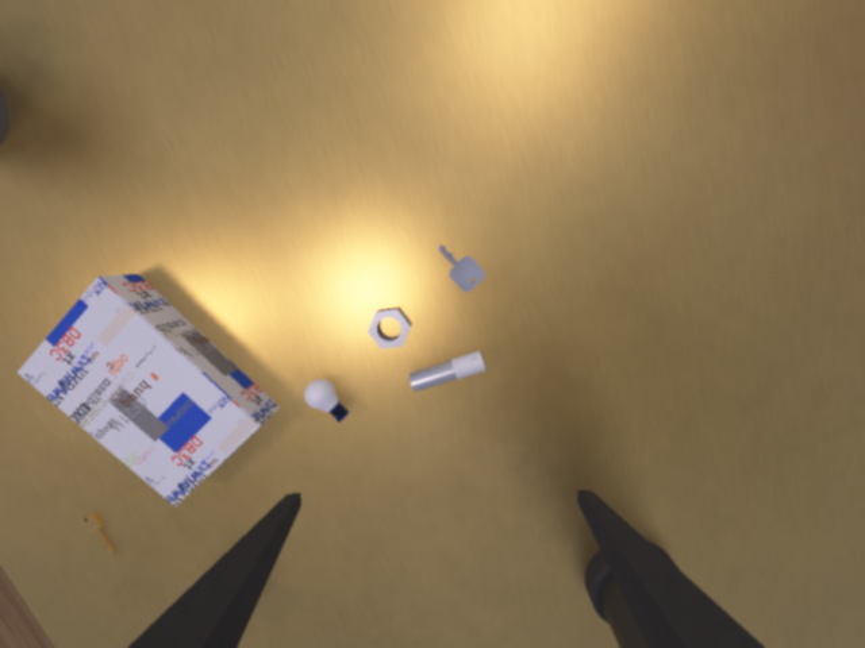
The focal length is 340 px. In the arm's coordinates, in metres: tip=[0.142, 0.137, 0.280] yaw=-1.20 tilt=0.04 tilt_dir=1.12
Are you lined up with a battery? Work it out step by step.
Battery: at (446, 371)
Where the gripper would land: (441, 359)
Error right in the image ≈ 0.004 m
Error up in the image ≈ -0.006 m
Image right, in the arm's axes = (cos(yaw), sin(yaw)) = (cos(-1.20), sin(-1.20)) = (0.362, -0.932)
Image up, in the arm's axes = (-sin(yaw), cos(yaw)) = (0.932, 0.362)
Move = error right × image right + error up × image up = 0.004 × (0.362, -0.932) + (-0.006) × (0.932, 0.362) = (-0.004, -0.006) m
Target = tip + move = (0.142, 0.137) + (-0.004, -0.006) = (0.138, 0.131) m
Length of the move = √((-0.004)² + (-0.006)²) = 0.007 m
Lined up (within 0.02 m)? 0.007 < 0.02, so yes
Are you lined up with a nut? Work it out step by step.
Nut: at (384, 338)
Where the gripper would land: (441, 359)
Error right in the image ≈ -0.049 m
Error up in the image ≈ 0.022 m
Image right, in the arm's axes = (cos(yaw), sin(yaw)) = (cos(-1.20), sin(-1.20)) = (0.362, -0.932)
Image up, in the arm's axes = (-sin(yaw), cos(yaw)) = (0.932, 0.362)
Move = error right × image right + error up × image up = -0.049 × (0.362, -0.932) + 0.022 × (0.932, 0.362) = (0.003, 0.054) m
Target = tip + move = (0.142, 0.137) + (0.003, 0.054) = (0.145, 0.191) m
Length of the move = √(0.003² + 0.054²) = 0.054 m
Lined up (within 0.02 m)? 0.054 ≥ 0.02, so no
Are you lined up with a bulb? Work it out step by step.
Bulb: at (325, 398)
Where the gripper would land: (441, 359)
Error right in the image ≈ -0.101 m
Error up in the image ≈ -0.027 m
Image right, in the arm's axes = (cos(yaw), sin(yaw)) = (cos(-1.20), sin(-1.20)) = (0.362, -0.932)
Image up, in the arm's axes = (-sin(yaw), cos(yaw)) = (0.932, 0.362)
Move = error right × image right + error up × image up = -0.101 × (0.362, -0.932) + (-0.027) × (0.932, 0.362) = (-0.062, 0.084) m
Target = tip + move = (0.142, 0.137) + (-0.062, 0.084) = (0.080, 0.221) m
Length of the move = √((-0.062)² + 0.084²) = 0.104 m
Lined up (within 0.02 m)? 0.104 ≥ 0.02, so no
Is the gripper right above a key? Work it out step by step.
Key: at (464, 270)
Where the gripper would land: (441, 359)
Error right in the image ≈ 0.020 m
Error up in the image ≈ 0.078 m
Image right, in the arm's axes = (cos(yaw), sin(yaw)) = (cos(-1.20), sin(-1.20)) = (0.362, -0.932)
Image up, in the arm's axes = (-sin(yaw), cos(yaw)) = (0.932, 0.362)
Move = error right × image right + error up × image up = 0.020 × (0.362, -0.932) + 0.078 × (0.932, 0.362) = (0.080, 0.010) m
Target = tip + move = (0.142, 0.137) + (0.080, 0.010) = (0.222, 0.147) m
Length of the move = √(0.080² + 0.010²) = 0.081 m
Lined up (within 0.02 m)? 0.081 ≥ 0.02, so no
